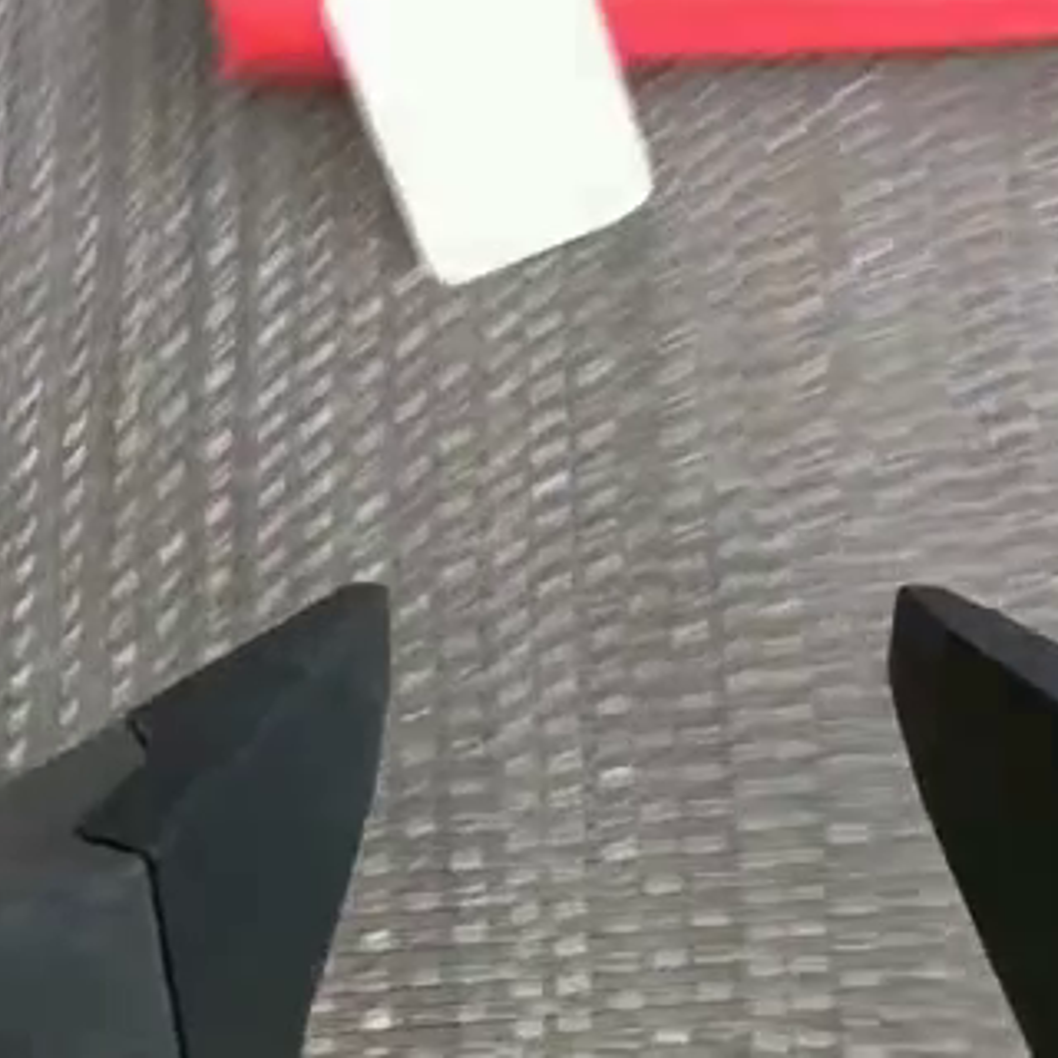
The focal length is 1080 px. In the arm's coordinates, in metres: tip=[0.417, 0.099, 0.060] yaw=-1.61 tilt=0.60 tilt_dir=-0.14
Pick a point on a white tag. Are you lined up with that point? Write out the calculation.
White tag: pixel (484, 81)
Going straight down, the gripper lands at: (614, 677)
Error right in the image ≈ -0.024 m
Error up in the image ≈ 0.096 m
Image right, in the arm's axes = (cos(yaw), sin(yaw)) = (cos(-1.61), sin(-1.61)) = (-0.039, -0.999)
Image up, in the arm's axes = (-sin(yaw), cos(yaw)) = (0.999, -0.039)
Move = error right × image right + error up × image up = -0.024 × (-0.039, -0.999) + 0.096 × (0.999, -0.039) = (0.097, 0.020) m
New position = tip + move = (0.417, 0.099) + (0.097, 0.020) = (0.514, 0.119) m
Length of the move = √(0.097² + 0.020²) = 0.099 m
Lined up (within 0.02 m)? 0.099 ≥ 0.02, so no
